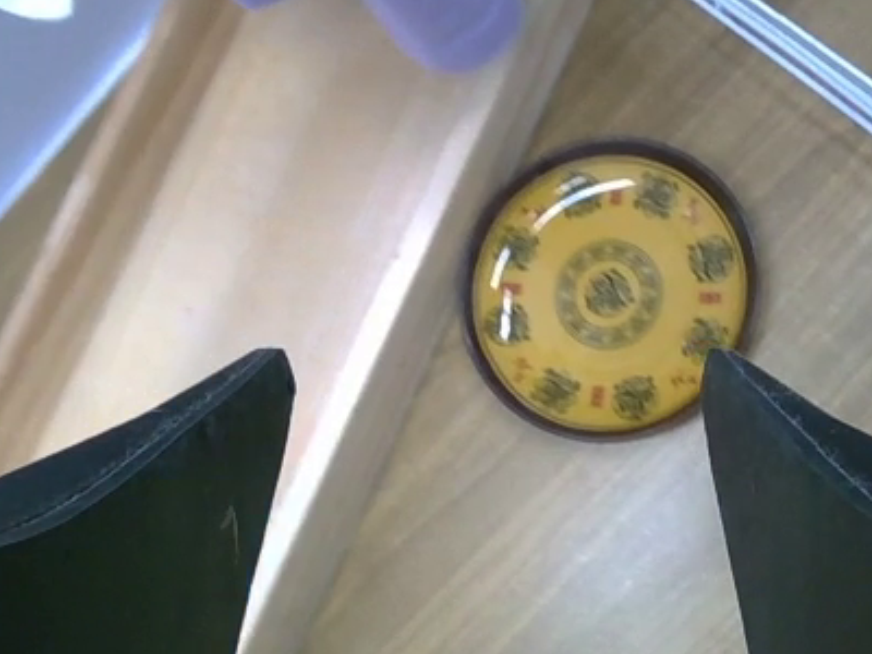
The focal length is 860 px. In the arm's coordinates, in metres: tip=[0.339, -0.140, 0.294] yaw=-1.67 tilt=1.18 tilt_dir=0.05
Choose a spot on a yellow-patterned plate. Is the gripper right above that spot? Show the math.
Yellow-patterned plate: at (615, 273)
Where the gripper would land: (709, 454)
Error right in the picture ≈ -0.041 m
Error up in the picture ≈ 0.089 m
Picture right, in the arm's axes = (cos(yaw), sin(yaw)) = (cos(-1.67), sin(-1.67)) = (-0.099, -0.995)
Picture up, in the arm's axes = (-sin(yaw), cos(yaw)) = (0.995, -0.099)
Move = error right × picture right + error up × picture up = -0.041 × (-0.099, -0.995) + 0.089 × (0.995, -0.099) = (0.093, 0.032) m
Target = tip + move = (0.339, -0.140) + (0.093, 0.032) = (0.432, -0.108) m
Length of the move = √(0.093² + 0.032²) = 0.098 m
Lined up (within 0.02 m)? 0.098 ≥ 0.02, so no
